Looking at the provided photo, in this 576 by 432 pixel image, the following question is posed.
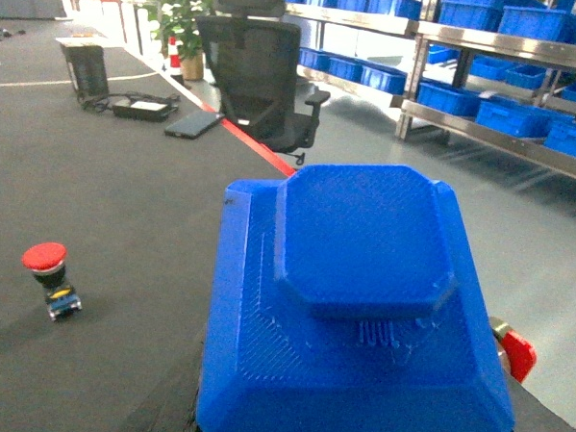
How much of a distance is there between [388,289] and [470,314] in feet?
0.058

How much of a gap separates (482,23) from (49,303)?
9.401ft

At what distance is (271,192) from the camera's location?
0.076m

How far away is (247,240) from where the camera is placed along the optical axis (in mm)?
70

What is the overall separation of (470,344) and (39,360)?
434 mm

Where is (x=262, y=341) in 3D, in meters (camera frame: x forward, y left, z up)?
(0.060, 0.004, -0.020)

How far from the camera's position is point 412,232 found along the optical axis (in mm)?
64

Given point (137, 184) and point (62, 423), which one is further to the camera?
point (137, 184)

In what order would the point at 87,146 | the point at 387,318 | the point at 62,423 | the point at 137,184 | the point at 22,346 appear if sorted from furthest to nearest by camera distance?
the point at 87,146 > the point at 137,184 > the point at 22,346 > the point at 62,423 > the point at 387,318

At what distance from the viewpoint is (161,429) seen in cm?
6.0

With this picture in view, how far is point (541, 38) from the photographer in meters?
2.214

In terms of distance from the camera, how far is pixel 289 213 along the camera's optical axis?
64mm

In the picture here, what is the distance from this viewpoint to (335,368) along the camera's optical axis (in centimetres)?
5.9

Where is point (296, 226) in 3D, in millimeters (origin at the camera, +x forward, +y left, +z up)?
(63, -1, -2)

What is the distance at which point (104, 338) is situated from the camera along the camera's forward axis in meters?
0.404

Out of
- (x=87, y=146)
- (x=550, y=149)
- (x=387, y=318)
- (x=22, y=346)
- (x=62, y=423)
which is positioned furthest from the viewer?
(x=550, y=149)

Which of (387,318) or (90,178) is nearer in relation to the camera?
(387,318)

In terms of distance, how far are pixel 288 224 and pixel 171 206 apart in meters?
0.619

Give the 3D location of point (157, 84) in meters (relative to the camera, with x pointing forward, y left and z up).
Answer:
(1.283, 0.423, 0.427)

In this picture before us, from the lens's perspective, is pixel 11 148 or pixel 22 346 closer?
pixel 22 346

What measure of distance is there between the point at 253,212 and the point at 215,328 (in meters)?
0.022

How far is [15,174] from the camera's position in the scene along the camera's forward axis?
71.5 cm

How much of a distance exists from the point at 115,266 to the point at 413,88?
303.4cm
